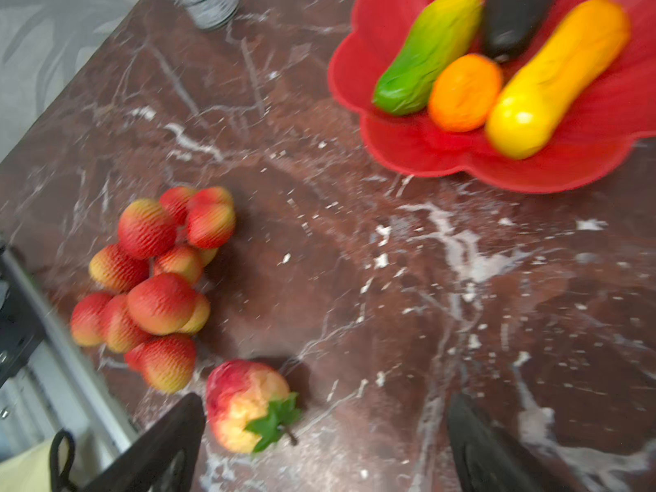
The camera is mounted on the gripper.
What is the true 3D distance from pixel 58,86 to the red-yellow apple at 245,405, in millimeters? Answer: 623 millimeters.
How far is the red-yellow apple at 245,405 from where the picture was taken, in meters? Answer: 0.170 meters.
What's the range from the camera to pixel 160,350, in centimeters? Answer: 19.6 centimeters.
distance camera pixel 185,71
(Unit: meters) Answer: 0.379 meters.
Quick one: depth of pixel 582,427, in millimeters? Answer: 164 millimeters.
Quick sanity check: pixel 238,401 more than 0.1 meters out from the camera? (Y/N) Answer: Y.
